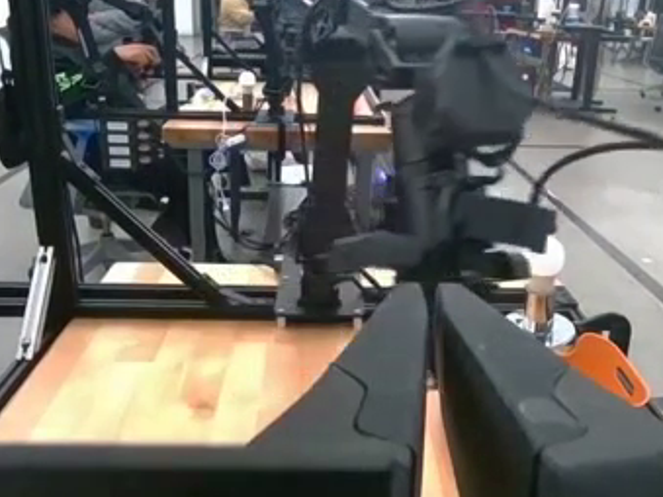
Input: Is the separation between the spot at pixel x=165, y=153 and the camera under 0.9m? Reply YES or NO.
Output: NO
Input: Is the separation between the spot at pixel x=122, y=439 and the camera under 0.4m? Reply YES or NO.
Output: NO
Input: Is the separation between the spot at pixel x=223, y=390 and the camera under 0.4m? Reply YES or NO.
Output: NO
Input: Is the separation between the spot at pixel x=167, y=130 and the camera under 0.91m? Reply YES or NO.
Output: NO
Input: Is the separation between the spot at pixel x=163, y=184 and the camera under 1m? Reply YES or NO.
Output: NO
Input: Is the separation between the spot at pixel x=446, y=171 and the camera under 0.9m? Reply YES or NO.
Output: YES
